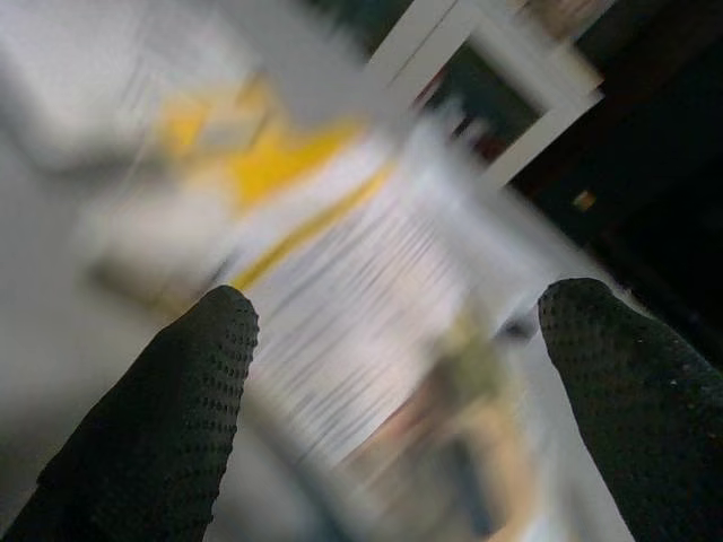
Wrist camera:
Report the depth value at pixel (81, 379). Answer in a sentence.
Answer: Pixel (81, 379) lies at roughly 118 mm from the camera.
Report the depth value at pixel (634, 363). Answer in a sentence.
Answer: Pixel (634, 363) lies at roughly 71 mm from the camera.
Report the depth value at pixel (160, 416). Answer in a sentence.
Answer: Pixel (160, 416) lies at roughly 62 mm from the camera.
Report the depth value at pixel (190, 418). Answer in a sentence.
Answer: Pixel (190, 418) lies at roughly 66 mm from the camera.
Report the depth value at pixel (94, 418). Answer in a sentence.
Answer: Pixel (94, 418) lies at roughly 61 mm from the camera.
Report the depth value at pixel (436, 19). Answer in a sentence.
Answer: Pixel (436, 19) lies at roughly 885 mm from the camera.
